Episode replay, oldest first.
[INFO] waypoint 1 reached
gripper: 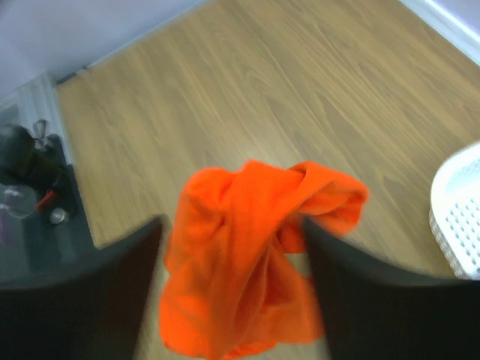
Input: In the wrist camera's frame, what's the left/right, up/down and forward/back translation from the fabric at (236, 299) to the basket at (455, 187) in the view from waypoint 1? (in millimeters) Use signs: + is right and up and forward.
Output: (297, 47, 267)
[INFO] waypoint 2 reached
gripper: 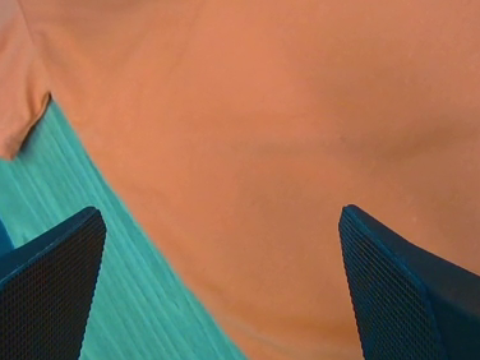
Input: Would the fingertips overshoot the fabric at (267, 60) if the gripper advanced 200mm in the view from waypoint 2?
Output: yes
